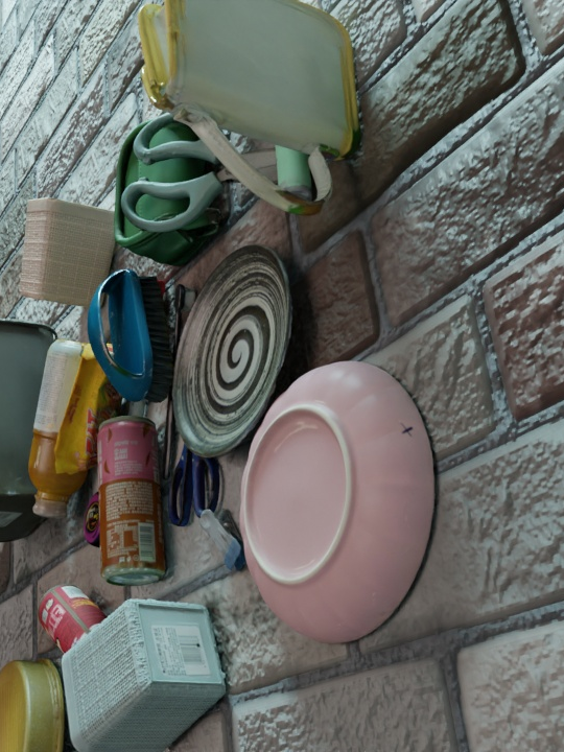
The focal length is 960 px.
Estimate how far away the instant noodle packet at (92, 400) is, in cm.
94.8
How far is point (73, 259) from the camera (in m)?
1.04
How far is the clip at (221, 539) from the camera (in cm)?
76.1
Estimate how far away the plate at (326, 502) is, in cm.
65.1
